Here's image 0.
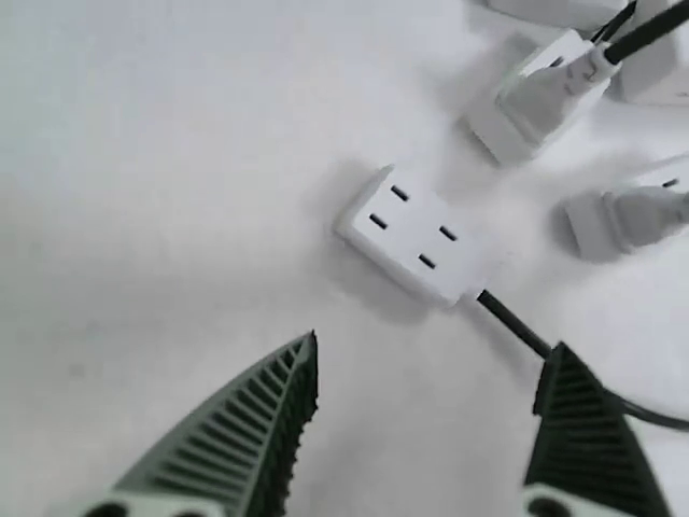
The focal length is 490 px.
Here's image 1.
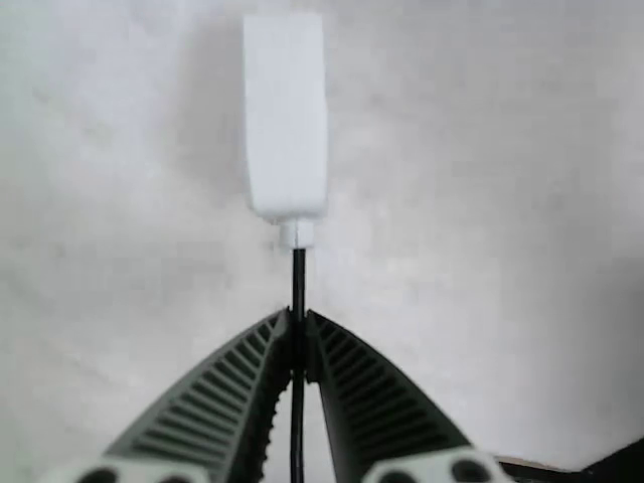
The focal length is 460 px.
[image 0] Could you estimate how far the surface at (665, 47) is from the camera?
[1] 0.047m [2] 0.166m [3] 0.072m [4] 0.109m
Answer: [2] 0.166m
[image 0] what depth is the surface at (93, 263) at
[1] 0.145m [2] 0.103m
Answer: [1] 0.145m
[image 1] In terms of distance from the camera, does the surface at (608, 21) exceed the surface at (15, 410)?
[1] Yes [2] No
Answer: [2] No
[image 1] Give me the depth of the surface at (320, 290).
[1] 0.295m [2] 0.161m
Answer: [2] 0.161m
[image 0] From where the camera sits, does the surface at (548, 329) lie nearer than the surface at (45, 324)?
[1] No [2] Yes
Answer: [1] No
